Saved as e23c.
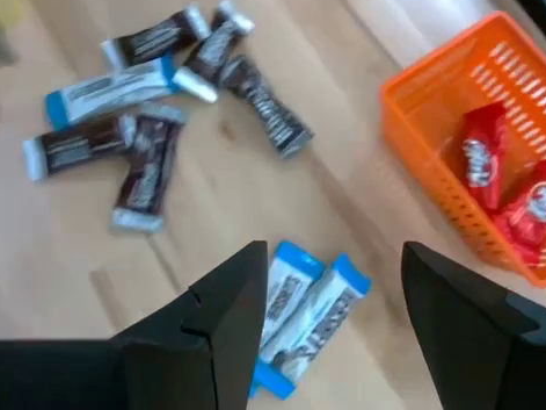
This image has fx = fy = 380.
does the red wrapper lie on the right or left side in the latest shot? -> right
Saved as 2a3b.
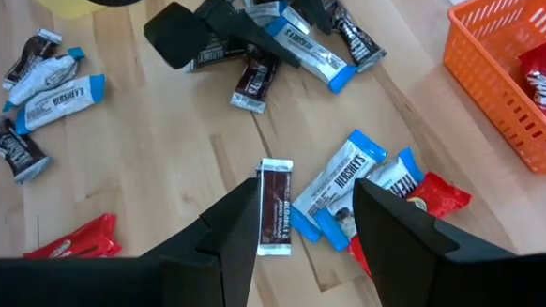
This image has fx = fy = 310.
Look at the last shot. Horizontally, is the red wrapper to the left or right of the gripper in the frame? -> left
